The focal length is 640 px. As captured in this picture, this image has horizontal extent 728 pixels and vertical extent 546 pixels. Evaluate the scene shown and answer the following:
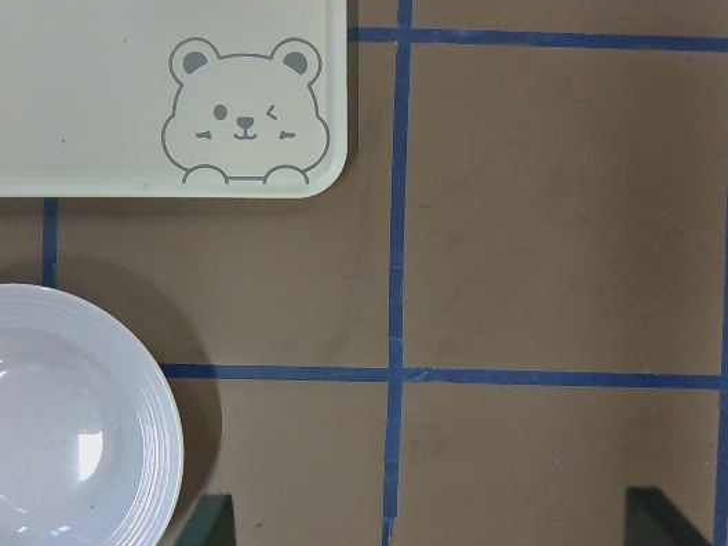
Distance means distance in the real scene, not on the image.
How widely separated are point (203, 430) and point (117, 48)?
0.272m

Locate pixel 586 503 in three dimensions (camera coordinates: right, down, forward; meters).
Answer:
(0.159, 0.165, 0.453)

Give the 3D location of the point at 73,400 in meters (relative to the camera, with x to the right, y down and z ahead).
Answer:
(-0.198, 0.087, 0.441)

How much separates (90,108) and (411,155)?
0.224 metres

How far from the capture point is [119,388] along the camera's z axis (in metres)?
0.432

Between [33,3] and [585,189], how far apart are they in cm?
40.3

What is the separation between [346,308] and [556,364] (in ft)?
0.504

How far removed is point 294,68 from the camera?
44.4 cm

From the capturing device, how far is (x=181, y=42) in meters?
0.444

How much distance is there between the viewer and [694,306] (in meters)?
0.449

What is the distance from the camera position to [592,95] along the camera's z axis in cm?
44.6

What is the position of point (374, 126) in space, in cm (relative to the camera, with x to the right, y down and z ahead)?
(0.7, -10.2, 44.7)

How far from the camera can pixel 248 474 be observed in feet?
1.491

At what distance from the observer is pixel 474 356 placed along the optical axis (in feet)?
1.480

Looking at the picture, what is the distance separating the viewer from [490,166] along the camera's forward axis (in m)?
0.448

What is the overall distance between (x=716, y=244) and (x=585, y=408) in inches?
5.85

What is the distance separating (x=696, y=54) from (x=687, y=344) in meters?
0.204

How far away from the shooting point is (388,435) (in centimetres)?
45.3
